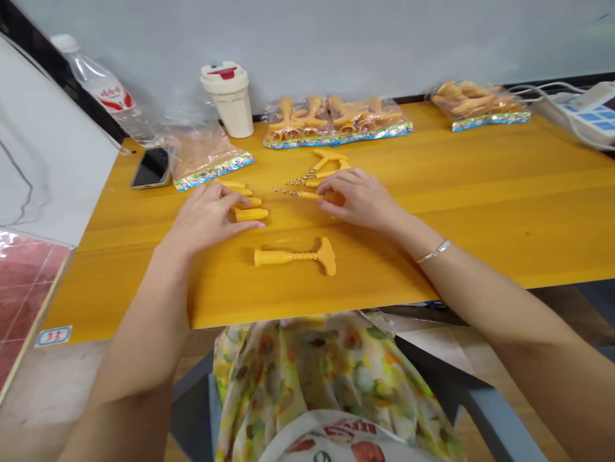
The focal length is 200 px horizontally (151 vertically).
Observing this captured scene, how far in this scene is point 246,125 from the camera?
436 millimetres

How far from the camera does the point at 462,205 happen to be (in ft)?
1.21

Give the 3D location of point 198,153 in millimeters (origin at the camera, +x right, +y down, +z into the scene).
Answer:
(-216, -203, 369)

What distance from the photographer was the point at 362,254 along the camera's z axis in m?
0.32

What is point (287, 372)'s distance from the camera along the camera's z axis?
33.9 cm

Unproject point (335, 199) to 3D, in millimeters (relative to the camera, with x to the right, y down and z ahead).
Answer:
(39, -63, 313)

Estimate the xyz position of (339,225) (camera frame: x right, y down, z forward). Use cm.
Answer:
(5.0, -1.2, 34.7)

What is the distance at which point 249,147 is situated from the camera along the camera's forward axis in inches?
17.93

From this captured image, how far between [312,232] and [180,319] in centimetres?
24.1

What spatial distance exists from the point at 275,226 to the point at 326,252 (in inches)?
4.07

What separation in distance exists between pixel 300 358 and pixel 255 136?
0.62m

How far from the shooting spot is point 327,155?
430 mm

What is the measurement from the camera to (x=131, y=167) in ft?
1.30

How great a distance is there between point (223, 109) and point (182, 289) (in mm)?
443

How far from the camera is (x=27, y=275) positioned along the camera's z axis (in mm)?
1172

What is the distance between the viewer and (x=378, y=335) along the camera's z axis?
40.8cm

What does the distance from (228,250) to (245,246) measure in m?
0.03

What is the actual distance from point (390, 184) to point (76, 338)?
0.61 metres
